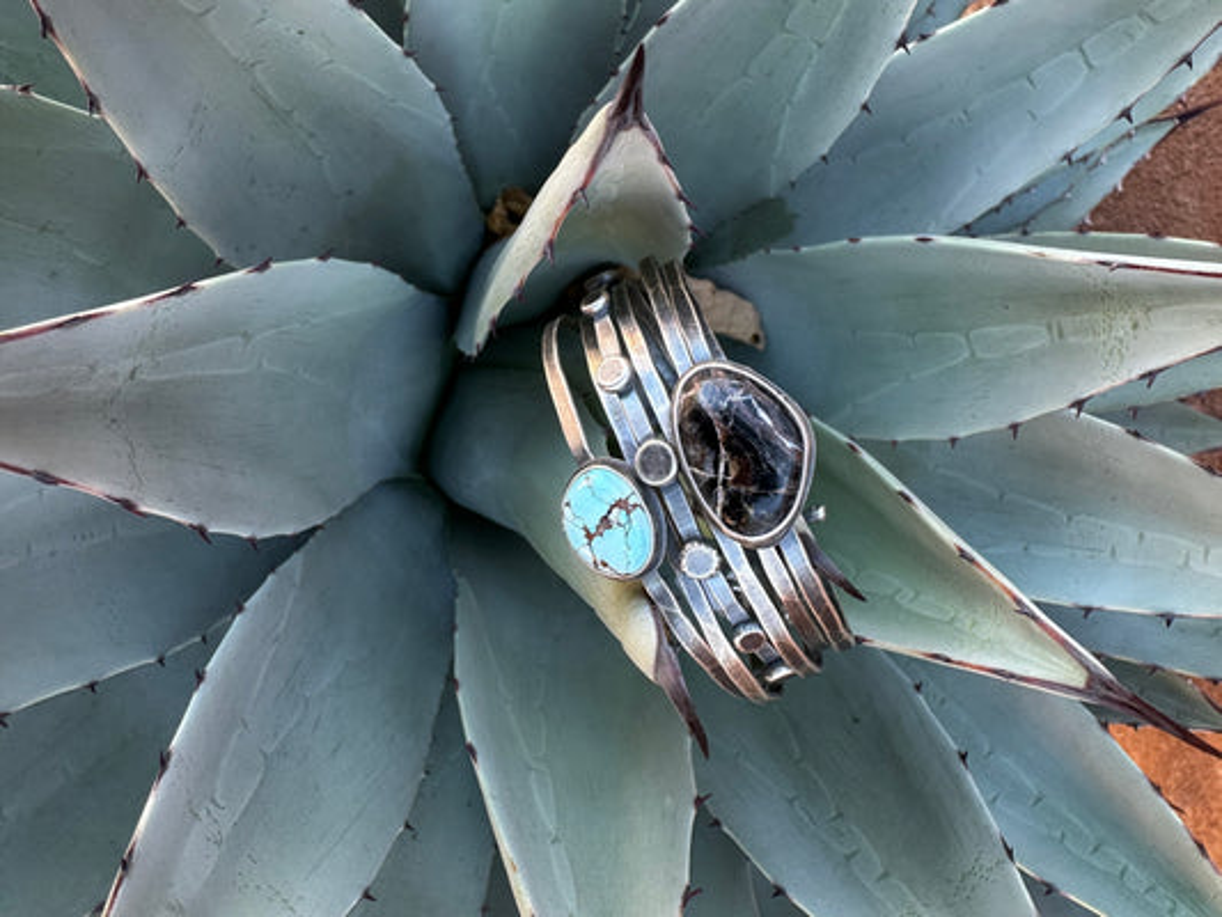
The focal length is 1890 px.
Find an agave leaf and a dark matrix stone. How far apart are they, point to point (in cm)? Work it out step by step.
Agave leaf: pixel (945, 590), depth ≈ 27.0 cm
Dark matrix stone: pixel (739, 450), depth ≈ 25.9 cm
Difference across the image ≈ 3.6 cm
Depth difference = 27.0 - 25.9 = 1.1 cm
Total distance = √(difference across the image² + depth difference²) = √(3.6² + 1.1²) = 3.8 cm
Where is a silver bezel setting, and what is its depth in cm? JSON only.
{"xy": [796, 422], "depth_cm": 26.0}
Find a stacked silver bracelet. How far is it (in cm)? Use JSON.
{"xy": [695, 487], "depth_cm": 26.0}
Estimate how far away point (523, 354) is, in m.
0.306
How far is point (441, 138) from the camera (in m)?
0.301
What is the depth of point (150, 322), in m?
0.251
